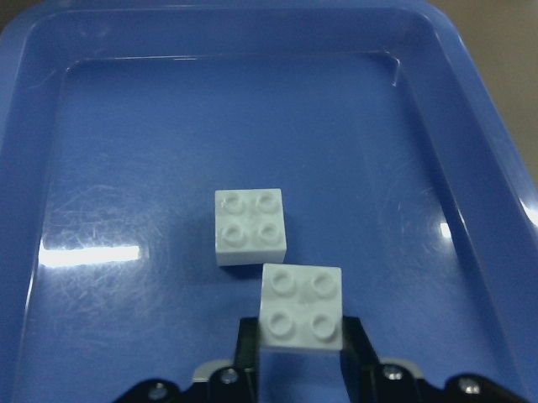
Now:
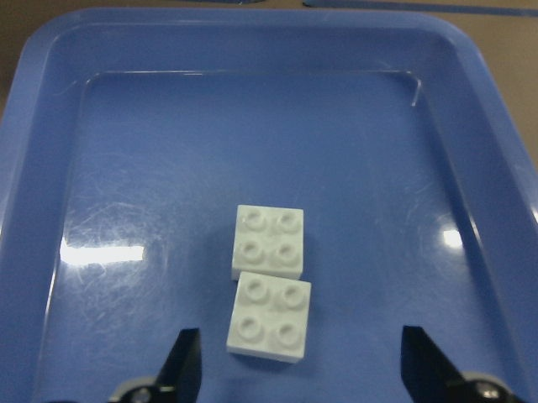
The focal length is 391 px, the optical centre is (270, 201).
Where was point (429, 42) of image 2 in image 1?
[407, 21]
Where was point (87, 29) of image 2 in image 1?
[64, 16]
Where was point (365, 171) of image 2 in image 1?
[346, 150]
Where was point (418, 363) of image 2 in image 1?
on the gripper
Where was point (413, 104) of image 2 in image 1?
[393, 84]
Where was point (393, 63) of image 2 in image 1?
[373, 44]
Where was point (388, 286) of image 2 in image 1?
[370, 260]
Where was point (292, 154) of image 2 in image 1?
[273, 135]
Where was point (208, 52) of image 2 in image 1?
[188, 37]
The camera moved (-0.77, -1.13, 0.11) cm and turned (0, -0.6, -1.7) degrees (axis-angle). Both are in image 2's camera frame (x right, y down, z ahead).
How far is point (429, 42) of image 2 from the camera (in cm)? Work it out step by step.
Match in image 1: (407, 21)
Lens distortion: small
Corrected for the turn = (407, 21) rotated by (0, 0.6, 1.7) degrees = (417, 25)
Shift in y = 25 − 42 = -17 px
Pixels from centre = 25 − 201 = -176 px
Depth = (focal length × move down − pixels from centre × move ahead) / shift = (391 × (-1.13) − (-176) × 0.11) / (-17) = (-441.83 − (-19.36)) / (-17) = -422.47 / (-17) = 24.9 cm
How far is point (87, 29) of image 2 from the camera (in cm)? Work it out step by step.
Match in image 1: (64, 16)
Lens distortion: small
Corrected for the turn = (64, 16) rotated by (0, 0.6, 1.7) degrees = (75, 11)
Shift in y = 11 − 29 = -18 px
Pixels from centre = 11 − 201 = -190 px
Depth = (focal length × move down − pixels from centre × move ahead) / shift = (391 × (-1.13) − (-190) × 0.11) / (-18) = (-441.83 − (-20.9)) / (-18) = -420.93 / (-18) = 23.4 cm
